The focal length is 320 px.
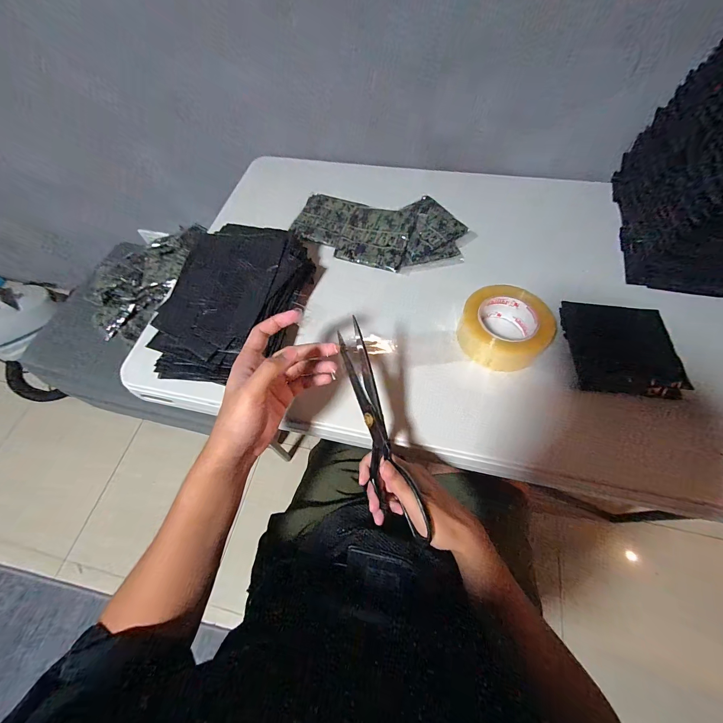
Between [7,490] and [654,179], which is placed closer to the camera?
[654,179]

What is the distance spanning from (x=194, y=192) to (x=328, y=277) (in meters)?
0.784

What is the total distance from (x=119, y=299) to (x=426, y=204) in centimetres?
90.4

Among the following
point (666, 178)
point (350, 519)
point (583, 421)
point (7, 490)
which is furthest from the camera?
point (7, 490)

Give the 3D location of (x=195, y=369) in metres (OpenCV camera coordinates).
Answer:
(-0.222, 0.011, 0.425)

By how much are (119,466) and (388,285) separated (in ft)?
3.972

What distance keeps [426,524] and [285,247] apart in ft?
1.400

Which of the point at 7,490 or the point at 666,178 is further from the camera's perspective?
the point at 7,490

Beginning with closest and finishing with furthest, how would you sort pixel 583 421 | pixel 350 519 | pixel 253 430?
1. pixel 253 430
2. pixel 350 519
3. pixel 583 421

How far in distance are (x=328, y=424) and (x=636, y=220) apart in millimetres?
604

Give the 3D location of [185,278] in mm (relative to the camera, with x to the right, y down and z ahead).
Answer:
(-270, -127, 488)

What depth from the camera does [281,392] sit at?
362 millimetres

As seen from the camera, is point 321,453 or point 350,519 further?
point 321,453

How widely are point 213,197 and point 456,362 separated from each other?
3.291 ft

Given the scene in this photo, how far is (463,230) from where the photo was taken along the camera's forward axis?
580mm

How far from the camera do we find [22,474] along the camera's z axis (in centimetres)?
127.5

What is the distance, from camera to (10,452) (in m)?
1.265

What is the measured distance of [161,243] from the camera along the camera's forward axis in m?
0.930

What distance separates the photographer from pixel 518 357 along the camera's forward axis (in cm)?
43.9

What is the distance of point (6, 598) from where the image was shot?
102.0 centimetres

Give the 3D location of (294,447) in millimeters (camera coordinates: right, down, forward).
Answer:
(-242, 307, 1140)

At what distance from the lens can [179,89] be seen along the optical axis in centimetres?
82.0

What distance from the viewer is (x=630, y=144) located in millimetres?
582
